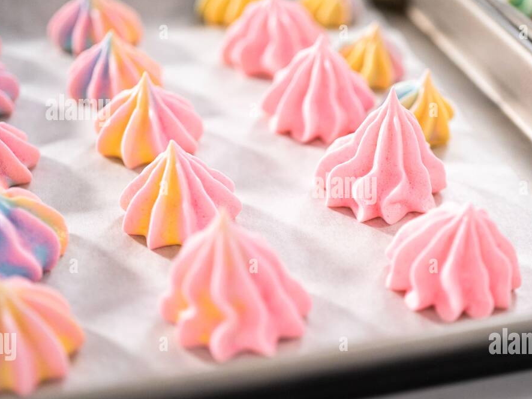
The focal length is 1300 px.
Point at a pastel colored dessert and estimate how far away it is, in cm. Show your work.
Pixel: (232, 294)
Opposite edges: (179, 254), (299, 336)
Size in the image = sqrt((299 - 179)^2 + (336 - 254)^2) = 145 px
Real size: about 3.9 cm
Depth = focal length * real size / size in the image = 1300 * 3.9 / 145 = 35.0 cm
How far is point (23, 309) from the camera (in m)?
0.333
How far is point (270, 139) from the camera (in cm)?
45.1
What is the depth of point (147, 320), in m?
0.356
